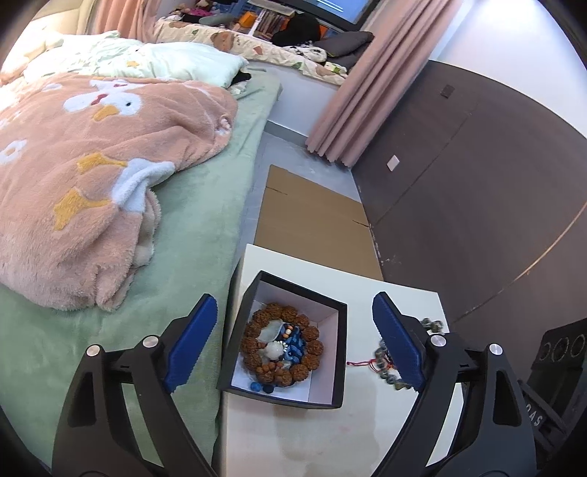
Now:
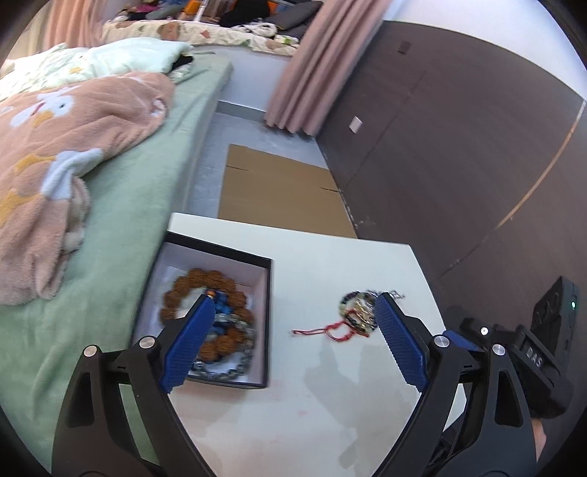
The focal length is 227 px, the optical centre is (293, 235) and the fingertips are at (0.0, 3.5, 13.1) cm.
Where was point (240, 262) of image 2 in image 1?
[316, 302]
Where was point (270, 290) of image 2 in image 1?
[343, 329]
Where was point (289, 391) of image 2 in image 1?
[339, 411]
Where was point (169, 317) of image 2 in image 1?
[250, 345]
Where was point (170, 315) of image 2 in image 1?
[252, 344]
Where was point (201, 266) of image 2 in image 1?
[279, 301]
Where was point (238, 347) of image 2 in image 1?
[310, 374]
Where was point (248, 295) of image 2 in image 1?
[319, 330]
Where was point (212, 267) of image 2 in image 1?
[288, 303]
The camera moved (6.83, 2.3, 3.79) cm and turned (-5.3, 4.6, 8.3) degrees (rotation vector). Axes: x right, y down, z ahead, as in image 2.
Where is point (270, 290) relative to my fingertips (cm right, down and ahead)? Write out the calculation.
Same point in image 1: (343, 329)
Lens distortion: too large to triangulate
Estimated depth ≈ 19.5 cm
Right of the camera = (x - centre x) × depth / focal length = (270 - 293) × 19.5 / 227 = -2.0 cm
Down from the camera = (y - centre y) × depth / focal length = (290 - 235) × 19.5 / 227 = 4.7 cm
Offset = (right, down, depth) - fingertips = (-2.0, 4.7, 19.5) - (0.0, 3.5, 13.1) = (-2.0, 1.2, 6.4) cm
Is that point where the fingertips would close? no
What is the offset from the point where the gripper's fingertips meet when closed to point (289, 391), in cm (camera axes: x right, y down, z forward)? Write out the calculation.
Same point in image 1: (339, 411)
Lens distortion: too large to triangulate
Estimated depth ≈ 18.8 cm
Right of the camera ≈ -0.4 cm
Down from the camera ≈ 15.7 cm
Offset = (right, down, depth) - fingertips = (-0.4, 15.7, 18.8) - (0.0, 3.5, 13.1) = (-0.4, 12.2, 5.7) cm
Is that point where the fingertips would close? no
